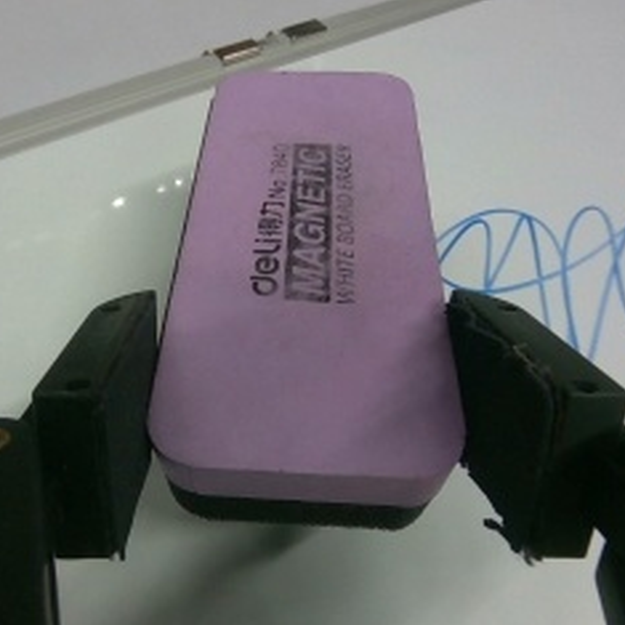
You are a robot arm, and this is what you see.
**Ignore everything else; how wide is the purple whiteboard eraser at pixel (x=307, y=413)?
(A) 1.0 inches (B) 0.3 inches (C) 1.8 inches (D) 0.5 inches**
(C) 1.8 inches

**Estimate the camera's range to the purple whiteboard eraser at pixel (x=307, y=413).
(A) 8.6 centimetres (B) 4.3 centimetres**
(A) 8.6 centimetres

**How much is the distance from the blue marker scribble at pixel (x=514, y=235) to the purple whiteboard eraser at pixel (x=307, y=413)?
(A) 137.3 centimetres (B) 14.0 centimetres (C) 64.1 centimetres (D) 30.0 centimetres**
(B) 14.0 centimetres

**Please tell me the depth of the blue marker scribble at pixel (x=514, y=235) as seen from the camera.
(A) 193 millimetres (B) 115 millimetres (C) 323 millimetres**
(A) 193 millimetres

